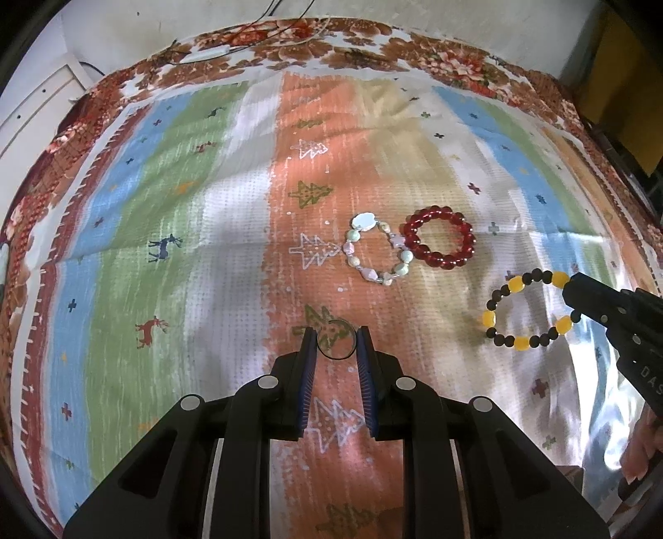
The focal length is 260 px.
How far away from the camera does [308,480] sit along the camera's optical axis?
128 mm

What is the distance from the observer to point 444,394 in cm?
16.2

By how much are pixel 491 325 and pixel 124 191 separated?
0.435 m

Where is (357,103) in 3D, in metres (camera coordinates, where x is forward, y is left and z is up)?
(0.336, -0.033, 0.268)

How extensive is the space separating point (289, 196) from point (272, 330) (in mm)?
132

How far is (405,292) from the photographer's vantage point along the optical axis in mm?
200

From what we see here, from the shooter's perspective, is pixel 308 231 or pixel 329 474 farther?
pixel 308 231

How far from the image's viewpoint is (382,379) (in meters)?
0.081

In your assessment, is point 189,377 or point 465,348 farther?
point 465,348

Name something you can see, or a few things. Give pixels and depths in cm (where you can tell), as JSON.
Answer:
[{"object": "bedspread", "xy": [187, 232], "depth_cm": 20.8}, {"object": "thin dark ring", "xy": [337, 341]}]

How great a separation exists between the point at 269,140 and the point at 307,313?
224 mm

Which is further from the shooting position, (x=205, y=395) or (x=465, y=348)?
(x=465, y=348)

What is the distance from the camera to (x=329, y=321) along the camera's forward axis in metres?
0.185

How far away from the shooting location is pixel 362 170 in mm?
261

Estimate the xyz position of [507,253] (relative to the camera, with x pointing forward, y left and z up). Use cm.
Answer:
(22.3, -17.9, 2.1)

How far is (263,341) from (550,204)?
0.420m

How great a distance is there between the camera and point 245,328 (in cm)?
17.5

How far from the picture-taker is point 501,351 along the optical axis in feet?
0.589
